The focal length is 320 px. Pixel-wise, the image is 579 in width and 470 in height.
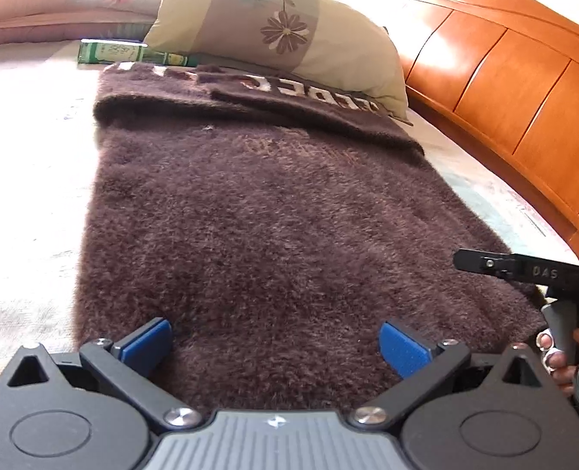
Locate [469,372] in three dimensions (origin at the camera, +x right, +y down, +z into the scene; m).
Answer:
(0.056, 0.041, 0.081)

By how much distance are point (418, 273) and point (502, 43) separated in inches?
38.25

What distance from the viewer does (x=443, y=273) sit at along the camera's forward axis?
0.251m

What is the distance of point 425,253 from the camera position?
0.866 feet

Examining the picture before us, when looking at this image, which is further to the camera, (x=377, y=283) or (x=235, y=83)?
(x=235, y=83)

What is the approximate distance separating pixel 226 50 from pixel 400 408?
2.250 feet

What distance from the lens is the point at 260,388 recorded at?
0.433ft

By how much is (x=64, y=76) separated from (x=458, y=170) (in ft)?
2.406

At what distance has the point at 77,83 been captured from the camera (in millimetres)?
354

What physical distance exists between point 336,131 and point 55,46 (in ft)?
2.227

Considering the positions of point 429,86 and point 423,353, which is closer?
point 423,353

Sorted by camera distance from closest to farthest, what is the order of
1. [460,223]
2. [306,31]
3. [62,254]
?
[62,254], [460,223], [306,31]

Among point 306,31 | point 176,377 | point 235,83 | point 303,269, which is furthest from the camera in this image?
point 306,31

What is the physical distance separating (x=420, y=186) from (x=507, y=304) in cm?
18.6

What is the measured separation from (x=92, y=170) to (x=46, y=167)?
4.2 cm

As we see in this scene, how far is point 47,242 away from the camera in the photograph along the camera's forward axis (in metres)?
0.153

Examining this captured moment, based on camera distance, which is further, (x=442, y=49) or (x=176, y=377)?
(x=442, y=49)

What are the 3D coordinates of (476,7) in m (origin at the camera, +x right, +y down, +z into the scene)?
(0.669, -0.809, 0.772)

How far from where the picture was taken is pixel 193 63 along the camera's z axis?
0.550 m

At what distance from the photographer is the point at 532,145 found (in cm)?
65.4

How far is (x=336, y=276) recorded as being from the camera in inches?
8.04

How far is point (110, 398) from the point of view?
5.8 cm

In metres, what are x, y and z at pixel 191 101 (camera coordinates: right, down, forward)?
(-0.105, -0.147, 0.319)
